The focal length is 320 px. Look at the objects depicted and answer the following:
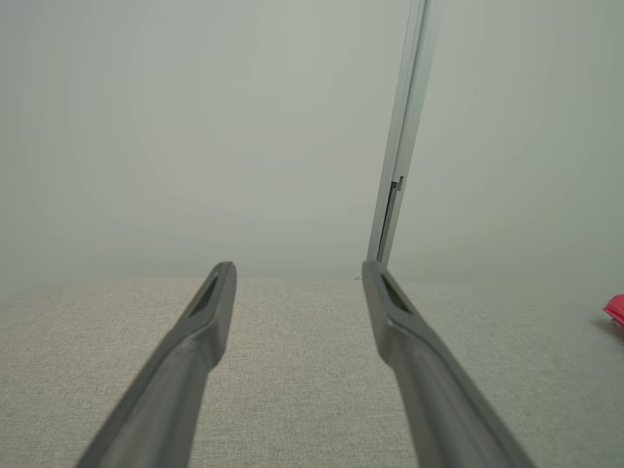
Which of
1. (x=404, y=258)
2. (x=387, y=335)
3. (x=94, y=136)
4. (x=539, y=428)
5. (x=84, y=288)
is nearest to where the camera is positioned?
(x=387, y=335)

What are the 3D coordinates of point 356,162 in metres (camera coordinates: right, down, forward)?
(0.106, -0.167, 0.746)

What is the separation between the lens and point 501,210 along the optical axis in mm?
838

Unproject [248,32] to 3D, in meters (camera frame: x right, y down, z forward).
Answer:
(-0.123, -0.397, 0.629)

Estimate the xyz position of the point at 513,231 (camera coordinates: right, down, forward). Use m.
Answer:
(0.551, -0.008, 0.862)

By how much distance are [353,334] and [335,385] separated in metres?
0.08

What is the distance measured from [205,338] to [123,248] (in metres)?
0.76

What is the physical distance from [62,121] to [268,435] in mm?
716

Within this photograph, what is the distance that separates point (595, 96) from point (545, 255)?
16.68 inches

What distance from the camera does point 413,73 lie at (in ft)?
2.32

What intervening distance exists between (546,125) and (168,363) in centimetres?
98.3

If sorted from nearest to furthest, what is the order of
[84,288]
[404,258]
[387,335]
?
[387,335], [84,288], [404,258]

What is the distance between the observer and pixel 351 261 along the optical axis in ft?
2.70

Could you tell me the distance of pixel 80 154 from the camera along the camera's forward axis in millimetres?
645

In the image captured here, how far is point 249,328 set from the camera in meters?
0.36

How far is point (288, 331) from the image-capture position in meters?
0.36

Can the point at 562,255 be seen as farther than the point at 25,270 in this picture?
Yes

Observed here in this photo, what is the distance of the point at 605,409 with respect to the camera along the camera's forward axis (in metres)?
0.29

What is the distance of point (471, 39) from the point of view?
69.8 centimetres

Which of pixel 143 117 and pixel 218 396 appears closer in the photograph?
pixel 218 396

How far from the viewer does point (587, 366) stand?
34.7 cm

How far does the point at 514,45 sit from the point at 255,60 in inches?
22.69

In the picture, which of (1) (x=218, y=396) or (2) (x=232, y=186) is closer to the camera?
(1) (x=218, y=396)
